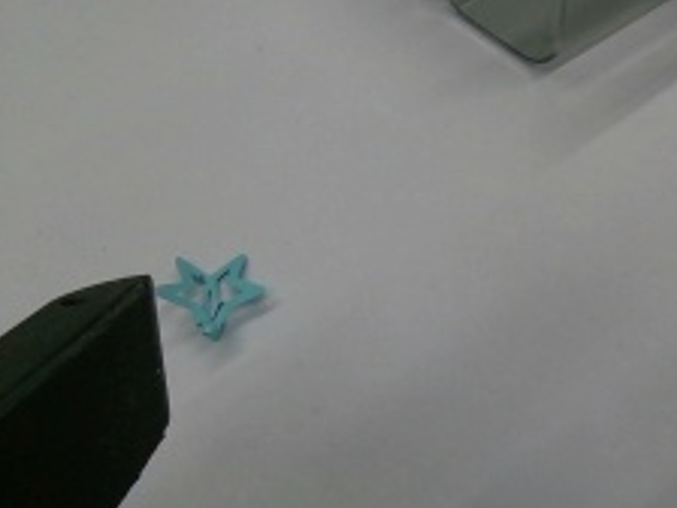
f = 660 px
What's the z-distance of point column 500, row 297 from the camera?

The camera is 6.5 in from point column 500, row 297.

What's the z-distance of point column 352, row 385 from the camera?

The camera is 6.3 in from point column 352, row 385.

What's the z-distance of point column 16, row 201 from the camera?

The camera is 8.7 in from point column 16, row 201.

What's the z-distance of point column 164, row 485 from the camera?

The camera is 6.1 in from point column 164, row 485.

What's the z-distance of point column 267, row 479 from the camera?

The camera is 5.9 in from point column 267, row 479.

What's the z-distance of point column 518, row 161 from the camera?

The camera is 7.5 in from point column 518, row 161.

